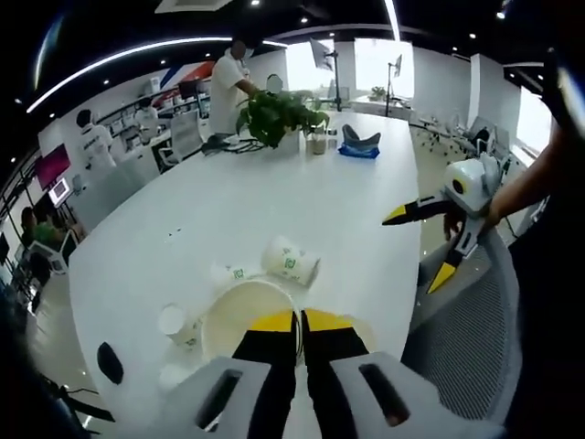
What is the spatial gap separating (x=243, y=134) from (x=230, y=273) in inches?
45.25

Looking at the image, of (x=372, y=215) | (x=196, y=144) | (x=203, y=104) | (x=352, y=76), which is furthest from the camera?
(x=352, y=76)

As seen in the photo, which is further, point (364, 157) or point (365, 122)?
point (365, 122)

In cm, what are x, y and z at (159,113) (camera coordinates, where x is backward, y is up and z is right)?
(-349.1, 268.7, -352.6)

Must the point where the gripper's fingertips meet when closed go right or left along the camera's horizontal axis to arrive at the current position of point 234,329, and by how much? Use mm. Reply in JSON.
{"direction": "left", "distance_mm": 41}

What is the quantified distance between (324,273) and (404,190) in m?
0.398

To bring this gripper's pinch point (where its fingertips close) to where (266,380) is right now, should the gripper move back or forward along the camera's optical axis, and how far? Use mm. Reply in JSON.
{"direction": "back", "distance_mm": 79}

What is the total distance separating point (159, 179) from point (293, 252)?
922mm

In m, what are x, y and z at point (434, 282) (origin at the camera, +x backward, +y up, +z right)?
(-0.199, -0.085, 0.184)

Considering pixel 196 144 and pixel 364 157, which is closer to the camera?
pixel 364 157

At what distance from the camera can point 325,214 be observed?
48.7 centimetres

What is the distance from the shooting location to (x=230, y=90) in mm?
1134

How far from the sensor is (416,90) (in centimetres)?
346.1

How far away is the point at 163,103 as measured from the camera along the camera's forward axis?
3.602 metres

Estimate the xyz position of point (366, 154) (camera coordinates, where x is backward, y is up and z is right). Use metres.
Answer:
(-0.736, 0.267, 0.289)

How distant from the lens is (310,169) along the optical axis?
2.272ft

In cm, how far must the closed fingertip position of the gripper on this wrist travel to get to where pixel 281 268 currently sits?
19.9

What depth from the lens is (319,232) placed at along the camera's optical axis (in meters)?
0.439

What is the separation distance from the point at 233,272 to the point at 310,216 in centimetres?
25.3

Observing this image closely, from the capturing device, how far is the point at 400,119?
2605mm

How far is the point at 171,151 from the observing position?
1.906 metres

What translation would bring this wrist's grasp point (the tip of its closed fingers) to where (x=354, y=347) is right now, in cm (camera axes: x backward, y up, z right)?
(6.2, -0.1, 2.6)

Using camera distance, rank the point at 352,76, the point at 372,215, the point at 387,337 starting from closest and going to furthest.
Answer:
the point at 387,337 < the point at 372,215 < the point at 352,76

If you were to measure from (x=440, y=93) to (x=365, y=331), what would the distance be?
5.712 metres

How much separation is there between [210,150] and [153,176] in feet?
6.411

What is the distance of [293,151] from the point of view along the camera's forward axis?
2.751 feet

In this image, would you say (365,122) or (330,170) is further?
(365,122)
